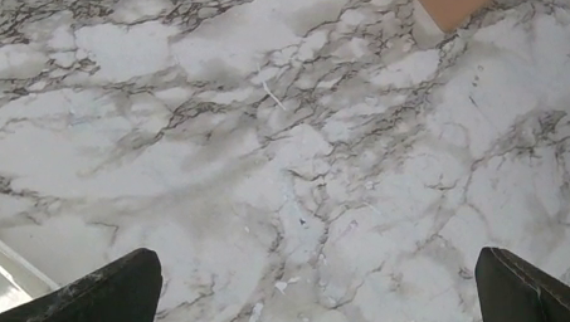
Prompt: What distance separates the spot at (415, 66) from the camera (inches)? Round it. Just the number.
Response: 18

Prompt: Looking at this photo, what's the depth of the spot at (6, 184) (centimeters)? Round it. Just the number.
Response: 33

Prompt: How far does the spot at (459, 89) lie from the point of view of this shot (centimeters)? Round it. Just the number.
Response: 46

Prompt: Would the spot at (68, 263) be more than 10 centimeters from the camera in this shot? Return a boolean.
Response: true

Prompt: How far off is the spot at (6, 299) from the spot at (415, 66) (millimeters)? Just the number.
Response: 331

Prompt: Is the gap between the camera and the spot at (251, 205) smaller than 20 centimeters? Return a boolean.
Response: false

